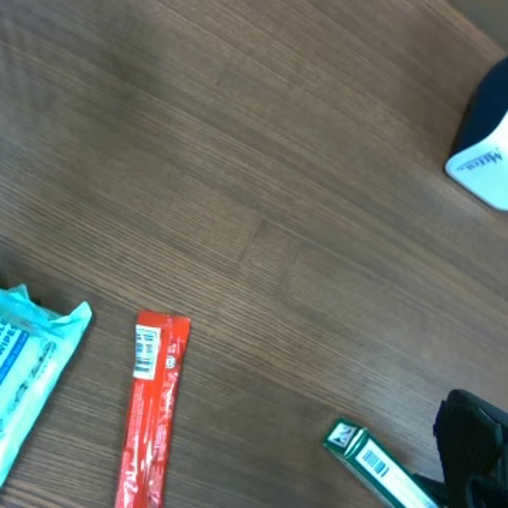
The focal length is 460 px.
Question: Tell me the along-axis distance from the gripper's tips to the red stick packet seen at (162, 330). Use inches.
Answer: 7

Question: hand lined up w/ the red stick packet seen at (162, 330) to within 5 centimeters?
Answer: No

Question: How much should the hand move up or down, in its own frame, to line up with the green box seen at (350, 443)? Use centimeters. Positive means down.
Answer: +19

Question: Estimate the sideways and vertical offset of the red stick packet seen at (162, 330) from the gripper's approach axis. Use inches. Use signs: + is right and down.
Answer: [-1, +4]

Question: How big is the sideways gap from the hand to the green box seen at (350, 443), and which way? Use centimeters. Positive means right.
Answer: +10

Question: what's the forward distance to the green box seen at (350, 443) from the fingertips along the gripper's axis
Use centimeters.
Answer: 16

